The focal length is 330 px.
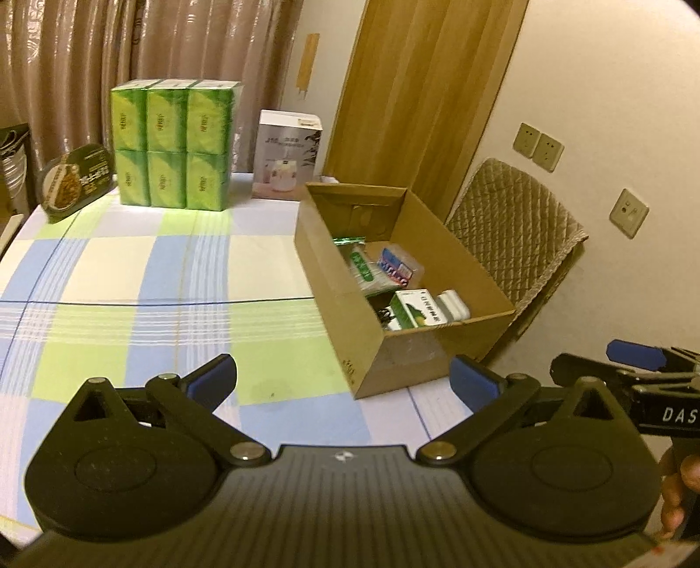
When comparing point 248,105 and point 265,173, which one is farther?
point 248,105

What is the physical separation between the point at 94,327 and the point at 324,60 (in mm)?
884

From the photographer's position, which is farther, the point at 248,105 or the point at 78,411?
the point at 248,105

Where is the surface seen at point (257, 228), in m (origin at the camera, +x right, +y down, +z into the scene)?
(-0.164, -0.093, 0.598)

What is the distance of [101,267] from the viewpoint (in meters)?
0.425

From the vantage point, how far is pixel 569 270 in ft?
2.207

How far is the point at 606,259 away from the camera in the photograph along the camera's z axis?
22.59 inches

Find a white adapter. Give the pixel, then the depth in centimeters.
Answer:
(453, 303), 46.3 centimeters

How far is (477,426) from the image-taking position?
68mm

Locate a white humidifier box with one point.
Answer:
(287,159)

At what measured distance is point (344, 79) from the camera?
68.5cm

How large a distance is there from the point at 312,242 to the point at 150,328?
26.3 centimetres

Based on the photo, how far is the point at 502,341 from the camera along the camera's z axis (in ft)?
2.883

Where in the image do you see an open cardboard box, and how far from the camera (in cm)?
(362, 336), 34.2 cm

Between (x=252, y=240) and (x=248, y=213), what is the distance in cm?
9.4

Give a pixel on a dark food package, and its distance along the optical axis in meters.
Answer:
(76, 181), 0.479 meters

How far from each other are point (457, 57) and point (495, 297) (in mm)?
696

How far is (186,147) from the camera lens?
51.2cm

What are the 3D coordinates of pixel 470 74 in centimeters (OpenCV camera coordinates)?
(35.8, -57.8, 74.3)

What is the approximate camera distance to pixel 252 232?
585 mm

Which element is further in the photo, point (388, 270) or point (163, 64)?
point (163, 64)
